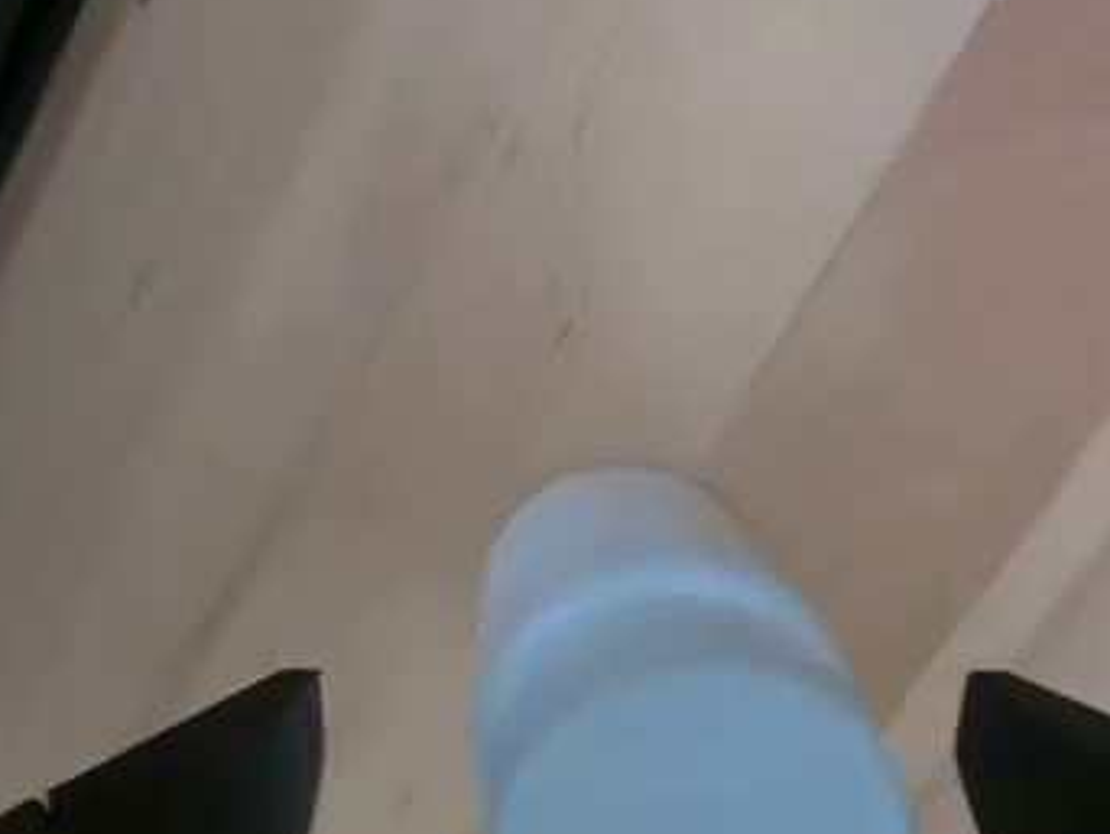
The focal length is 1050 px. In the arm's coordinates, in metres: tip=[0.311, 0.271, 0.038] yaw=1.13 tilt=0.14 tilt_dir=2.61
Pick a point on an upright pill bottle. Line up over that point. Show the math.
Upright pill bottle: pixel (676, 773)
Going straight down, the gripper lands at: (648, 726)
Offset right in the image ≈ 0.000 m
Offset up in the image ≈ 0.008 m (measured in the arm's xy plane; from this camera angle, the point appears below the landing spot)
Image right, in the arm's axes = (cos(yaw), sin(yaw)) = (cos(1.13), sin(1.13)) = (0.427, 0.904)
Image up, in the arm's axes = (-sin(yaw), cos(yaw)) = (-0.904, 0.427)
Move = offset right × image right + offset up × image up = 0.000 × (0.427, 0.904) + 0.008 × (-0.904, 0.427) = (-0.007, 0.003) m
Target = tip + move = (0.311, 0.271) + (-0.007, 0.003) = (0.304, 0.274) m
Length of the move = √((-0.007)² + 0.003²) = 0.008 m
Lined up before the move (within 0.02 m)? 0.008 < 0.02, so yes
